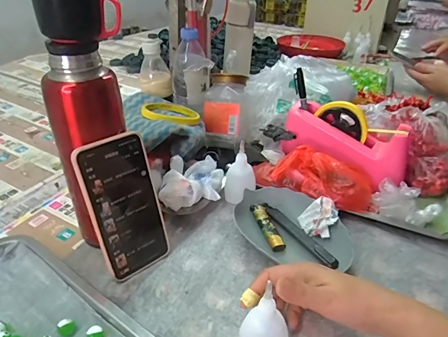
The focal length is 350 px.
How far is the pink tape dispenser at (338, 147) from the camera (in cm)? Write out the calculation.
Opposite edges: (284, 125), (406, 167)
Real size ≈ 20.5 cm
Size in pixels = √((406 − 284)² + (167 − 125)²) = 129 px
Distance = focal length × real size / size in pixels = 350 × 20.5 / 129 = 55.6 cm
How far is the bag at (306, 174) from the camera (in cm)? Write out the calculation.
Opposite edges: (253, 167), (371, 201)
Real size ≈ 18.1 cm
Size in pixels = √((371 − 253)² + (201 − 167)²) = 123 px
Distance = focal length × real size / size in pixels = 350 × 18.1 / 123 = 51.5 cm
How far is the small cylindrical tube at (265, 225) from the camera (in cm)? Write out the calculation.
Opposite edges: (254, 204), (280, 251)
Real size ≈ 7.3 cm
Size in pixels = √((280 − 254)² + (251 − 204)²) = 54 px
Distance = focal length × real size / size in pixels = 350 × 7.3 / 54 = 47.3 cm
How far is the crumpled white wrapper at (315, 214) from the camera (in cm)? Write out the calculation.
Opposite edges: (304, 231), (333, 202)
Real size ≈ 5.5 cm
Size in pixels = √((333 − 304)² + (231 − 202)²) = 41 px
Distance = focal length × real size / size in pixels = 350 × 5.5 / 41 = 47.0 cm
